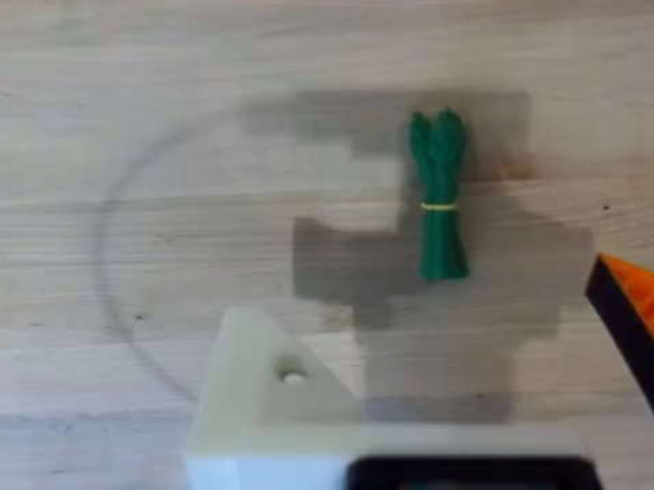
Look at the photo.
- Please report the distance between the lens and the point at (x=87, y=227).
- 31.9 centimetres
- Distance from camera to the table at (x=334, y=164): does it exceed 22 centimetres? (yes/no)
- yes
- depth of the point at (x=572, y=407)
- 31.3 centimetres
